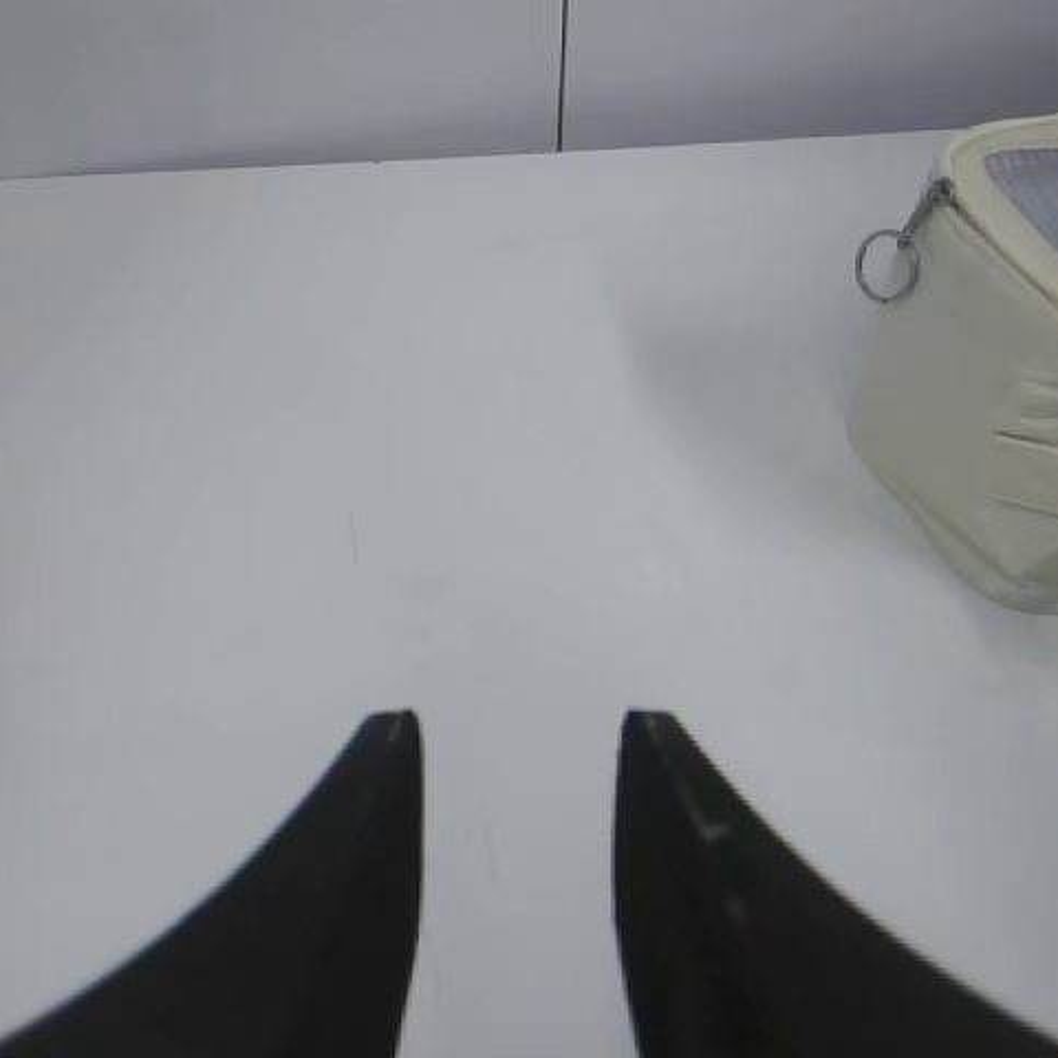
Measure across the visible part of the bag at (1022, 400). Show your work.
Real size ≈ 19.6 cm
Edge pixels: (1022, 120), (1022, 609)
Size in pixels = 609 - 120 = 489 px
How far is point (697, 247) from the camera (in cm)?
62.6
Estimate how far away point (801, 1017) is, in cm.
6.5
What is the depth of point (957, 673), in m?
0.426
